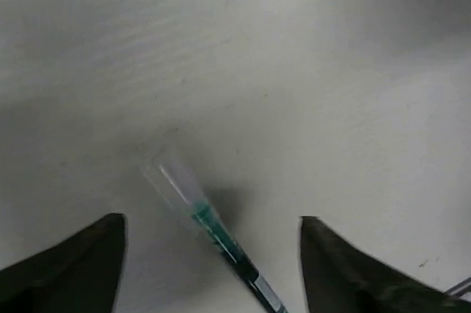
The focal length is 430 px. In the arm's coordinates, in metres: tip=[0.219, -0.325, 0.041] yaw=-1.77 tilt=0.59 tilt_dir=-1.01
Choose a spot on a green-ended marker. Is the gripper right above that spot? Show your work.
Green-ended marker: at (164, 169)
Spot straight below the gripper: (182, 188)
Gap right in the picture: about -0.006 m
Gap up in the picture: about 0.011 m
Picture right, in the arm's axes = (cos(yaw), sin(yaw)) = (cos(-1.77), sin(-1.77)) = (-0.198, -0.980)
Picture up, in the arm's axes = (-sin(yaw), cos(yaw)) = (0.980, -0.198)
Move = gap right * picture right + gap up * picture up = -0.006 * (-0.198, -0.980) + 0.011 * (0.980, -0.198) = (0.012, 0.004) m
New position = tip + move = (0.219, -0.325) + (0.012, 0.004) = (0.231, -0.321) m
Length of the move = sqrt(0.012^2 + 0.004^2) = 0.013 m
Lined up (within 0.02 m)? 0.013 < 0.02, so yes
